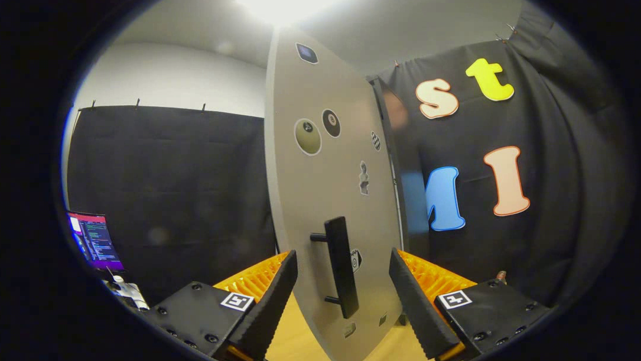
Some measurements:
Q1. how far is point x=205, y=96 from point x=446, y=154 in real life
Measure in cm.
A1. Approximately 160.9 cm.

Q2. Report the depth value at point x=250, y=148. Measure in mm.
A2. Approximately 1250 mm.

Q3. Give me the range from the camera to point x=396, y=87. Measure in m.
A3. Approximately 0.764 m.

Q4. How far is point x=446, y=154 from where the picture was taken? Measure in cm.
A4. Approximately 62.0 cm.

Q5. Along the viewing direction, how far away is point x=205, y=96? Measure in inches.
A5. Approximately 45.8 in.

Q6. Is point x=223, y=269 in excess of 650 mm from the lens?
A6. Yes.

